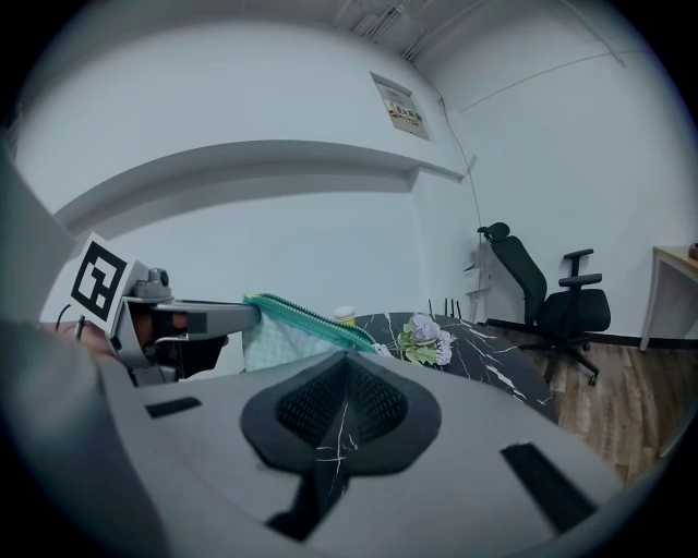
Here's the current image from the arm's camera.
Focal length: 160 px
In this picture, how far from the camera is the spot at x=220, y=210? about 0.519 metres
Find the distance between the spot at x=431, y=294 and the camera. about 1.060 metres
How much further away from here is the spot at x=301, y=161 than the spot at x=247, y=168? about 0.108 metres
